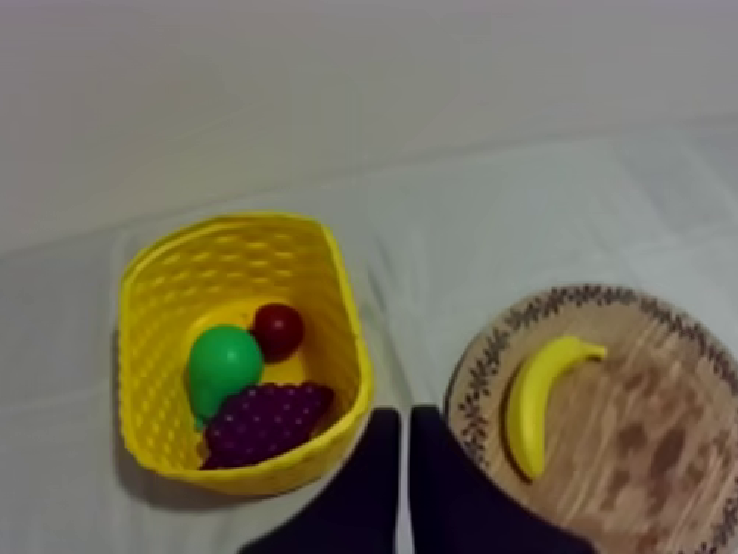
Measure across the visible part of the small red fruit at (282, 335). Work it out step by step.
Real size ≈ 5.3 cm
Opposite edges: (267, 304), (291, 354)
Size in the image = √((291 - 267)² + (354 - 304)²) = 55 px
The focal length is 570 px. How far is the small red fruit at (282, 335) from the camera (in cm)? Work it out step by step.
Depth = focal length × real size / size in the image = 570 × 5.3 / 55 = 54.9 cm
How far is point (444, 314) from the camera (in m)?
0.570
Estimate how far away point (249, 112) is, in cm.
61.9
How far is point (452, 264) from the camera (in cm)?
61.2
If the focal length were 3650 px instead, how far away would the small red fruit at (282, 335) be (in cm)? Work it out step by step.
Depth = focal length × real size / size in the image = 3650 × 5.3 / 55 = 351.7 cm
